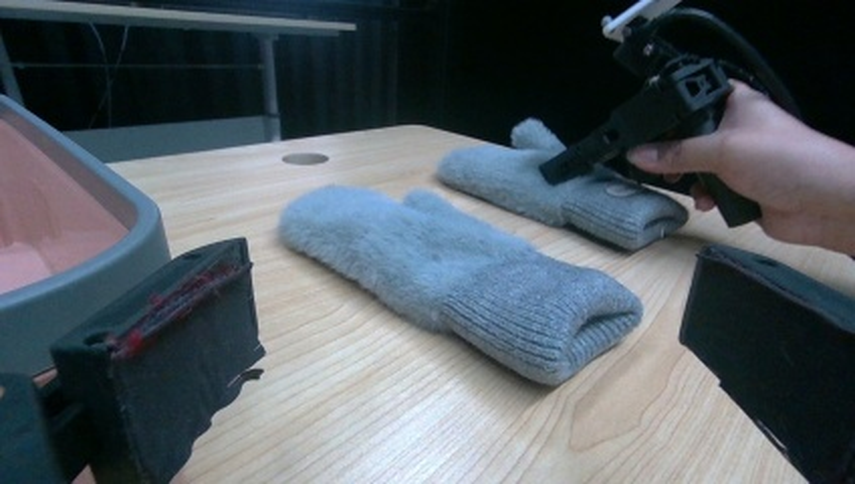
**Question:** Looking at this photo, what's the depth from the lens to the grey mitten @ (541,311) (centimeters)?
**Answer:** approximately 18.2 centimeters

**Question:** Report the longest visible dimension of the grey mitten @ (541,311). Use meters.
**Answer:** approximately 0.207 meters

